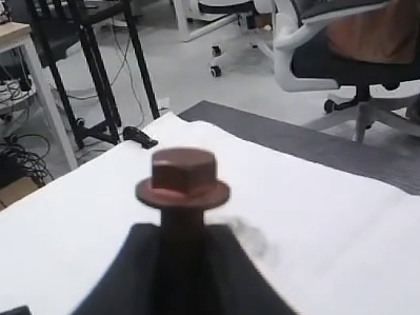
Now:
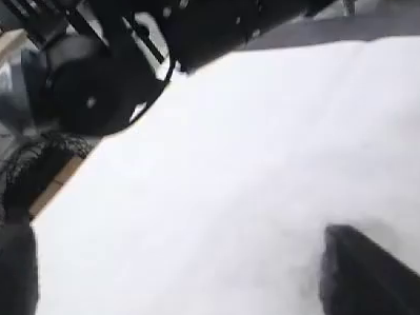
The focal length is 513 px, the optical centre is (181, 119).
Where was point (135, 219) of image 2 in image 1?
[48, 303]
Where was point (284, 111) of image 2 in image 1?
[284, 238]
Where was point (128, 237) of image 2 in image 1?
out of view
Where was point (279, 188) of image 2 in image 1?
out of view
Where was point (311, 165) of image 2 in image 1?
out of view
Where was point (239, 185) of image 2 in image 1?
out of view
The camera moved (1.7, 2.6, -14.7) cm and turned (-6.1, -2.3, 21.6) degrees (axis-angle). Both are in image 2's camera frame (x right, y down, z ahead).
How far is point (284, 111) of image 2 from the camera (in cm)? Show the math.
Match in image 1: (284, 238)
Lens distortion: small
Without the rotation = (284, 238) rotated by (6.1, 2.3, -21.6) degrees = (330, 134)
Shift in x = 330 - 284 = 46 px
Pixels from centre = 330 - 181 = 149 px
Depth = (focal length * move right - pixels from centre * move ahead) / shift = (513 * 1.7 - 149 * (-14.7)) / 46 = (872.1 - (-2190.3)) / 46 = 3062.4 / 46 = 66.6 cm
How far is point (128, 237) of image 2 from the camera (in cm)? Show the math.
Match in image 1: out of view, so can't triangulate
Estimated depth: about 66.3 cm
